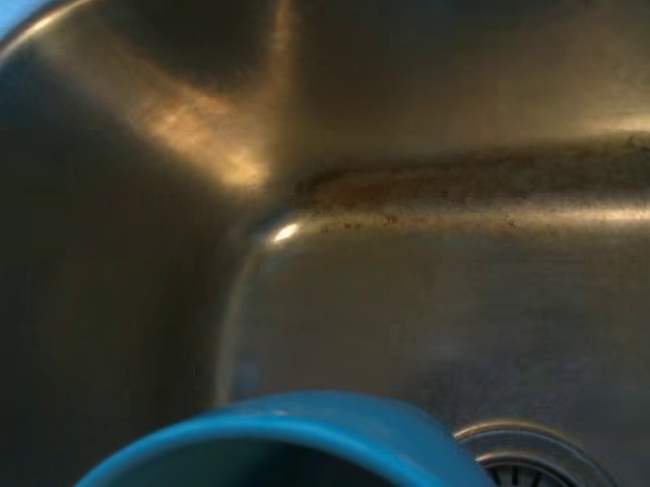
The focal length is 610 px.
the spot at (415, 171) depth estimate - 36.3 cm.
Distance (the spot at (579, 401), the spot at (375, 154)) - 17.4 cm.
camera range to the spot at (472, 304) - 34.5 cm.
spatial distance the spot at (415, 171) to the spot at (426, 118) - 3.8 cm.
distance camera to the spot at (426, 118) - 33.5 cm.
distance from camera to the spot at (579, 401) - 32.0 cm.
